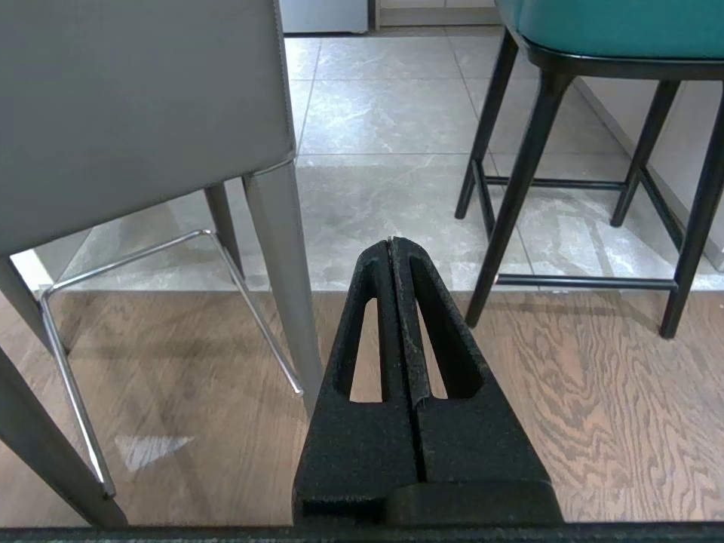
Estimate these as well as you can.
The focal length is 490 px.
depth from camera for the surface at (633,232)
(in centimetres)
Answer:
~120.0 cm
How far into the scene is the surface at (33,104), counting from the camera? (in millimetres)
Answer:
~334 mm
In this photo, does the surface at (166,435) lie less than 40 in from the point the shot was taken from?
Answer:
Yes
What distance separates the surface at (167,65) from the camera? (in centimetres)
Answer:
~36.8 cm
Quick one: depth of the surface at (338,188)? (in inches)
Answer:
~53.5 in
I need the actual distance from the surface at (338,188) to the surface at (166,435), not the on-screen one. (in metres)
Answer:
~0.785 m
